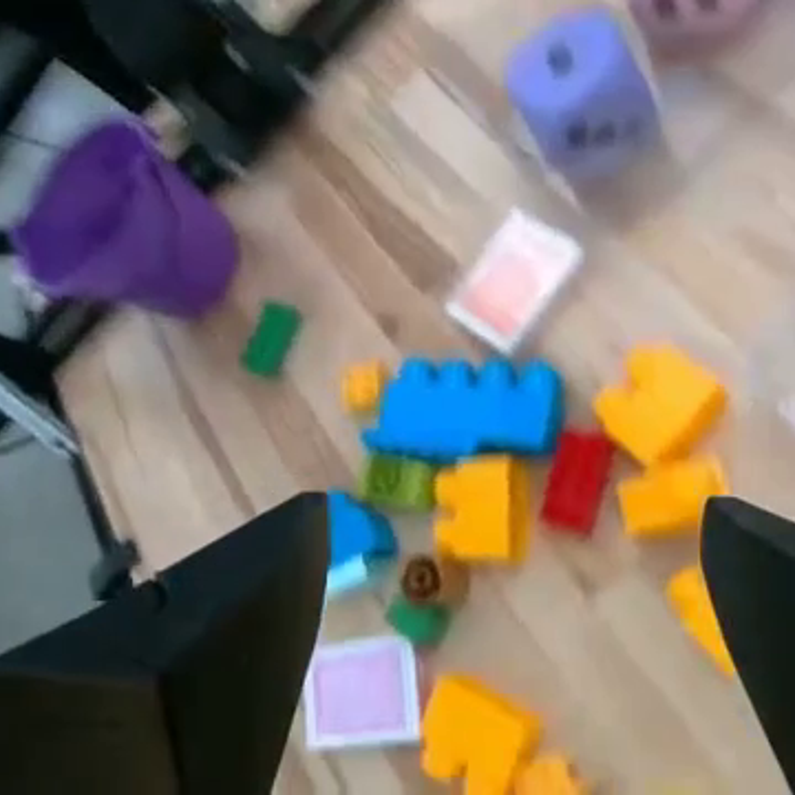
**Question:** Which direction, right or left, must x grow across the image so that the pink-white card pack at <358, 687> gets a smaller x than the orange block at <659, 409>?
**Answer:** right

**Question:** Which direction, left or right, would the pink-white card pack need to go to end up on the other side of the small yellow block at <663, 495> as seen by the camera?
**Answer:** right

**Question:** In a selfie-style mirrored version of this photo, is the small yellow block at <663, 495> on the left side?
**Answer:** yes

